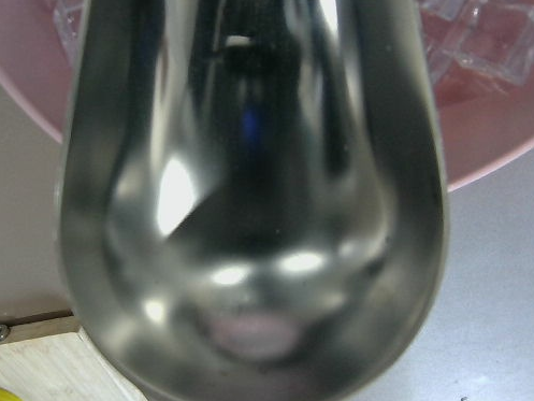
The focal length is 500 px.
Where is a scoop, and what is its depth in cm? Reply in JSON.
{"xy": [253, 232], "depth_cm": 14.1}
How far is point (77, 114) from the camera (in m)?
0.13
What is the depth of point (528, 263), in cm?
33.5
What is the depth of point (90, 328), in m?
0.14
